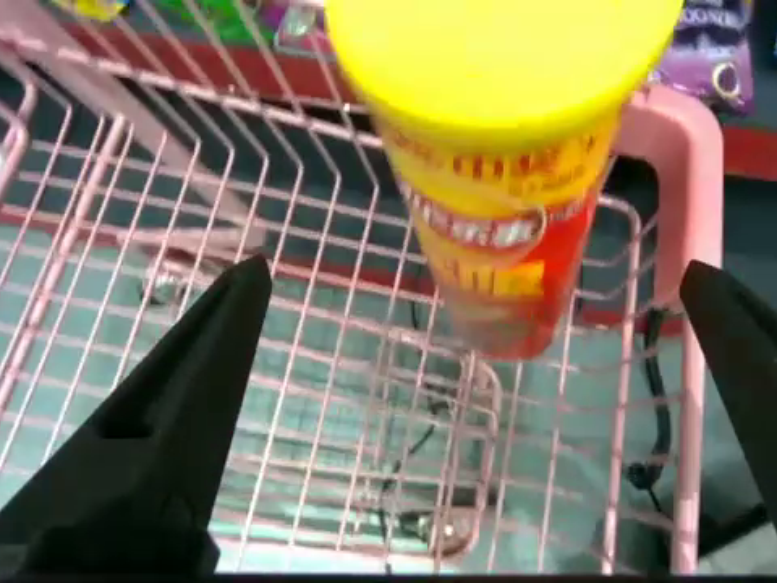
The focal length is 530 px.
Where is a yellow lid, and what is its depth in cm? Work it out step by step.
Pixel: (492, 73)
Edges: (347, 73), (646, 73)
Size in the image = 646 − 347 = 299 px
Physical size ≈ 5.7 cm
Depth = focal length × physical size ÷ size in the image = 530 × 5.7 ÷ 299 = 10.1 cm
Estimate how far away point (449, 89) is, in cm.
9.8
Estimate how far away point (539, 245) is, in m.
0.145
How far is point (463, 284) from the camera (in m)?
0.177
